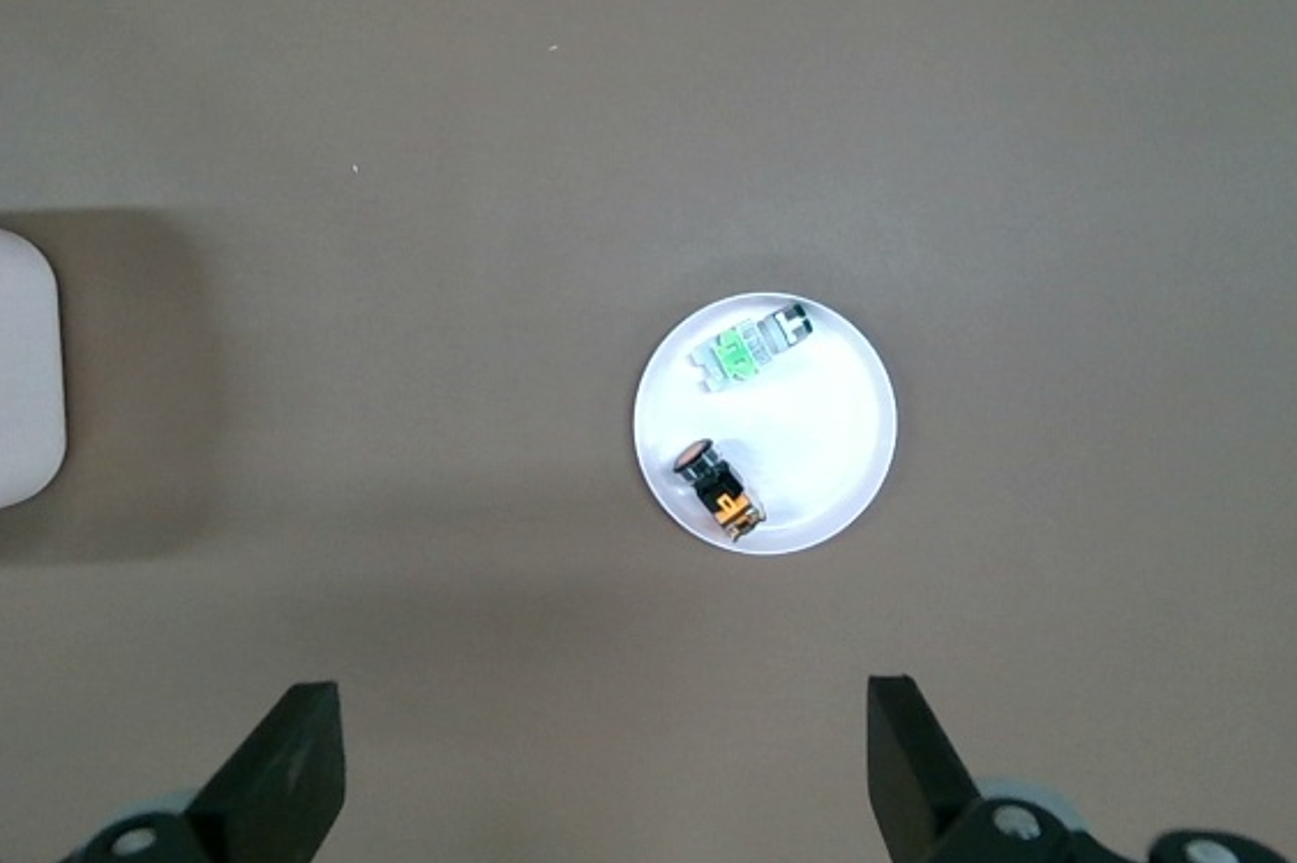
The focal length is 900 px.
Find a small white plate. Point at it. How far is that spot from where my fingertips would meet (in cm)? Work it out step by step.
Where the fingertips would meet: at (604, 695), depth: about 16.4 cm
Small white plate: at (808, 430), depth: about 64.8 cm
Forward = object depth - fingertip depth = 64.8 - 16.4 = 48.4 cm
Right of the fingertips: about 11.6 cm
Down from the fingertips: about -1.6 cm
Distance = sqrt(forward^2 + right^2 + down^2) = sqrt(48.4^2 + 11.6^2 + (-1.6)^2) = 49.8 cm
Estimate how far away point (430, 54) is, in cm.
64.8
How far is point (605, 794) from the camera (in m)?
0.66
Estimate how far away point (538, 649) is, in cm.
65.8
